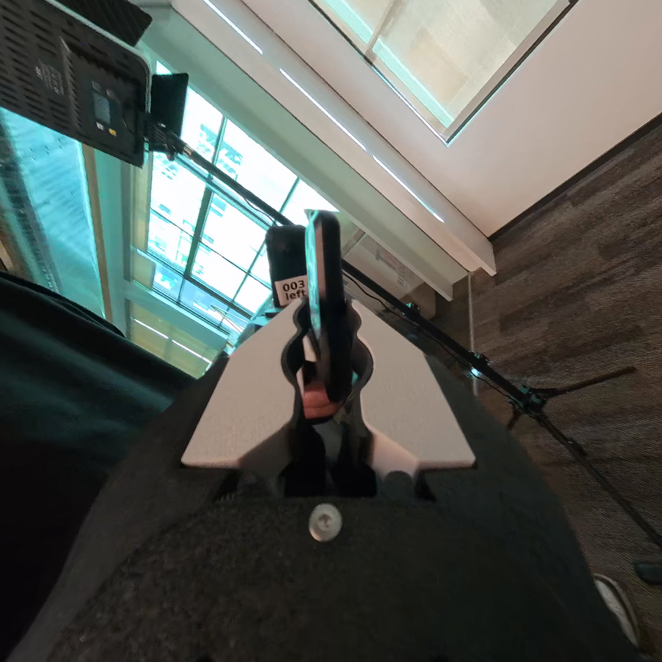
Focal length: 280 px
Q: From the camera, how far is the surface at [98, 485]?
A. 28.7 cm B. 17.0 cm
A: B
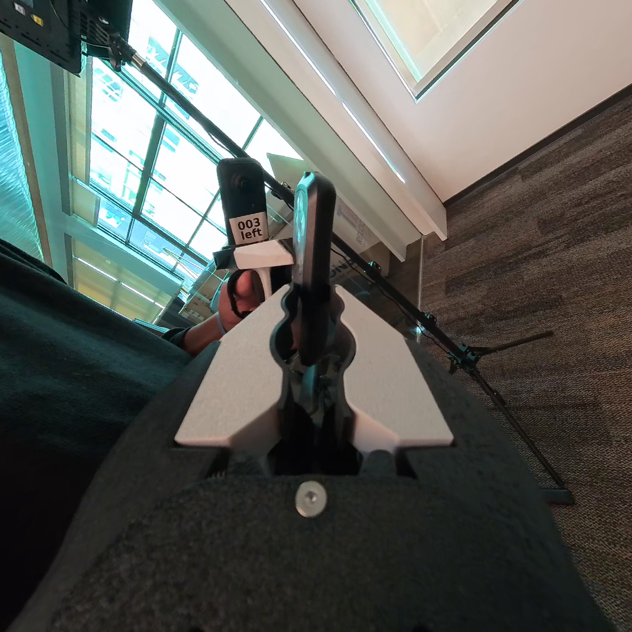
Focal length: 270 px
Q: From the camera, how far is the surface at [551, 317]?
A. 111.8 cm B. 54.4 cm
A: A
